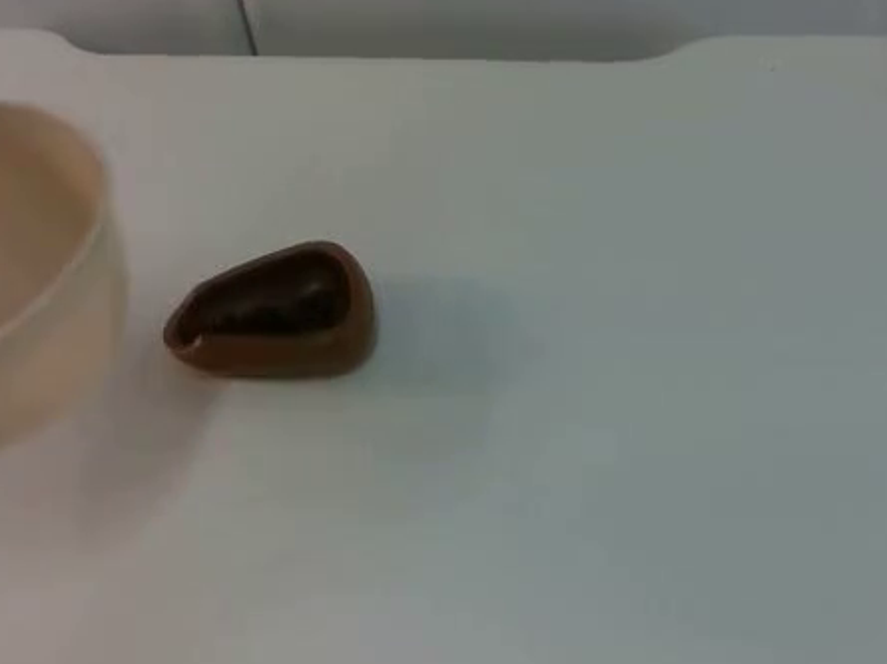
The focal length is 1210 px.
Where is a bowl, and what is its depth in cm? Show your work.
Location: (34, 266)
Edges: (34, 108), (34, 429)
Apparent span = 429 - 108 = 321 px
Real span: about 11.4 cm
Depth = focal length * real span / apparent span = 1210 * 11.4 / 321 = 43.0 cm
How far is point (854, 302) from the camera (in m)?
0.567
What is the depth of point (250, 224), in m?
0.632
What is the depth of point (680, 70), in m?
0.704
